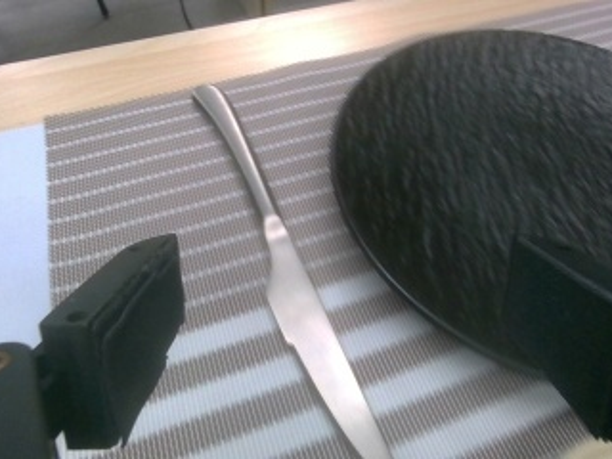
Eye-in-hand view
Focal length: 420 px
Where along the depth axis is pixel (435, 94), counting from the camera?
roughly 23.4 centimeters

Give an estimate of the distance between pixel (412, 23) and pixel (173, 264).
roughly 27.9 centimeters

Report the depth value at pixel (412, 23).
roughly 29.8 centimeters

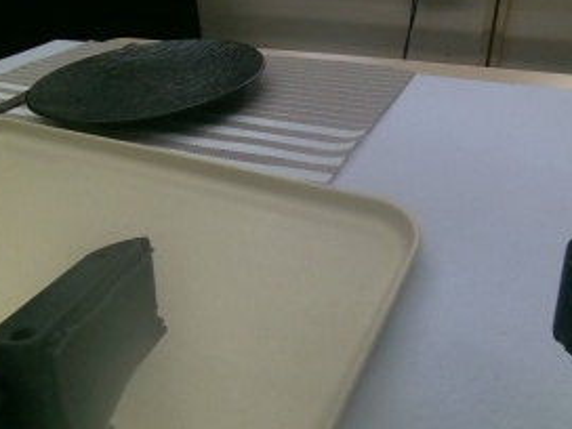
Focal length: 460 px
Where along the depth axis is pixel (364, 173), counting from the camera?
roughly 28.6 centimeters

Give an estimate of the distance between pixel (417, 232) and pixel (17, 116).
roughly 37.3 centimeters

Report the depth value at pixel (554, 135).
roughly 30.4 centimeters

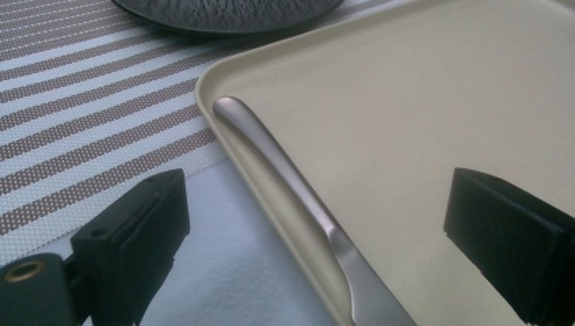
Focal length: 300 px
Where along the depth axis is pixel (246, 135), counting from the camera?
roughly 17.1 centimeters

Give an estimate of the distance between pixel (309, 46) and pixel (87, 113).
roughly 15.5 centimeters

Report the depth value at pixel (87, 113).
roughly 17.6 centimeters

